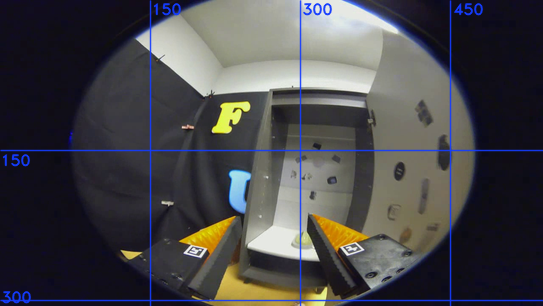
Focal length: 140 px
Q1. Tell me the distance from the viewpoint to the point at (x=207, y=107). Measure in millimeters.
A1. 1040 millimetres

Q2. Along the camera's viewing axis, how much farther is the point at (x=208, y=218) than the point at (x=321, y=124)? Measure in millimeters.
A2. 127 millimetres

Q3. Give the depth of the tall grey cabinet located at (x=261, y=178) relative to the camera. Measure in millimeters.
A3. 424 millimetres

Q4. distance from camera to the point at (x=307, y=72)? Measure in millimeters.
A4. 1088 millimetres

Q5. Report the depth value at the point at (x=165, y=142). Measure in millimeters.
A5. 758 millimetres

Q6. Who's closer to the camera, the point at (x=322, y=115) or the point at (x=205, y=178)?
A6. The point at (x=322, y=115)

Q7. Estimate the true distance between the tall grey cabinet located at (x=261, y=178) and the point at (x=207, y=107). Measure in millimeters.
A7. 1008 millimetres

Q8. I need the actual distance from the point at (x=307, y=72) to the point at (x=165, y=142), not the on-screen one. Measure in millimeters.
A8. 1420 millimetres

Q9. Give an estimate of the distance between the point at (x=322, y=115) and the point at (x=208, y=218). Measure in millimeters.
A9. 938 millimetres

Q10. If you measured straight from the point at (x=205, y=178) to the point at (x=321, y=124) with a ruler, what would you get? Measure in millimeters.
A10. 792 millimetres

